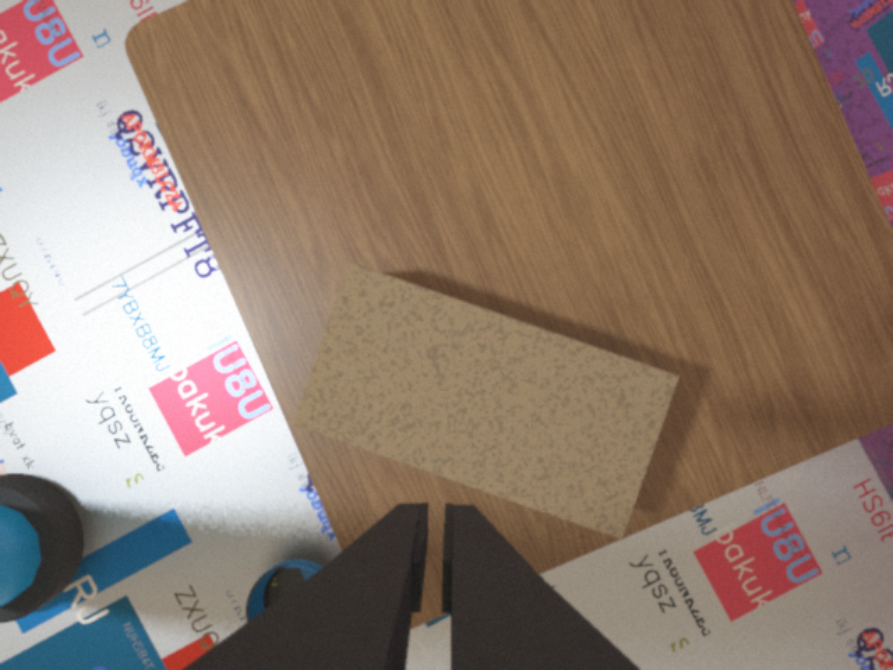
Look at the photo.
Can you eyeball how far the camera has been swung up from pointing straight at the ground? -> 1 deg
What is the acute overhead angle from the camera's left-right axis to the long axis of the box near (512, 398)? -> 19 deg
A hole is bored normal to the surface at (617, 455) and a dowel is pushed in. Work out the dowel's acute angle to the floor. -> 90 deg
